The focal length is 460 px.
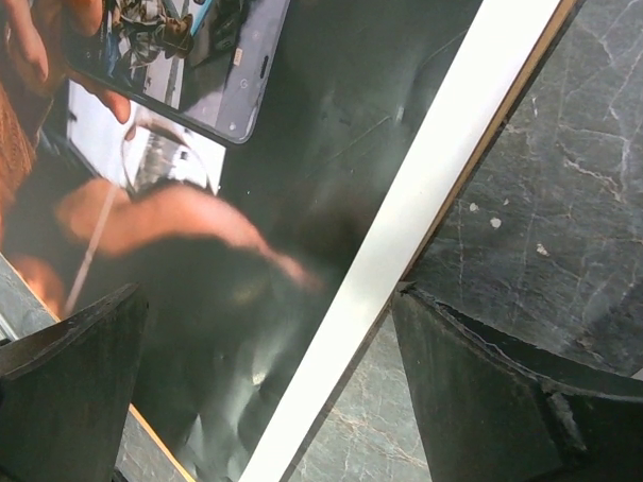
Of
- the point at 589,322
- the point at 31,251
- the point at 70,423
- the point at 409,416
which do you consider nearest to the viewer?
the point at 70,423

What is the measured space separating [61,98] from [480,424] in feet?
0.82

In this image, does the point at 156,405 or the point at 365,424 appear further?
the point at 156,405

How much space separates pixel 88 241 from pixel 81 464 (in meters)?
0.19

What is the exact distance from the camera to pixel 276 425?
0.671 feet

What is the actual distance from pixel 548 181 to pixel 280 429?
0.488 ft

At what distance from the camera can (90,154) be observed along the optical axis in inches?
9.15

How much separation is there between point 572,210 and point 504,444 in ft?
0.23

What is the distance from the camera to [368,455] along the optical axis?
0.598 feet

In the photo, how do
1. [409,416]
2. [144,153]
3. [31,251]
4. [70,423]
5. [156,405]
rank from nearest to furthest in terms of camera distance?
[70,423] < [409,416] < [144,153] < [156,405] < [31,251]

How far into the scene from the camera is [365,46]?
141mm

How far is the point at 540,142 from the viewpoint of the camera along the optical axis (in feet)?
0.41

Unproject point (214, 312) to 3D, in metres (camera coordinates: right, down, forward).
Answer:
(-0.050, 0.033, 0.208)

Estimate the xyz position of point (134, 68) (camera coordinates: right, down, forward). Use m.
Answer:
(-0.084, -0.078, 0.199)

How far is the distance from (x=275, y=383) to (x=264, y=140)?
10.3 cm

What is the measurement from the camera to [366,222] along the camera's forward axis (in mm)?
155

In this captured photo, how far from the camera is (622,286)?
0.405 feet

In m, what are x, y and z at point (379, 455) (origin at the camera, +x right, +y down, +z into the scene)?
(0.022, 0.083, 0.179)

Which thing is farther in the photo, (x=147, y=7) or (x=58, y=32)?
(x=58, y=32)

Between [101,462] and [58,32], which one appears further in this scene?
[58,32]

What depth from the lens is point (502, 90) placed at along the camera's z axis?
0.12 metres

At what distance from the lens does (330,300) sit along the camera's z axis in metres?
0.17

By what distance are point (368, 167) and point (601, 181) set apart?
62 mm
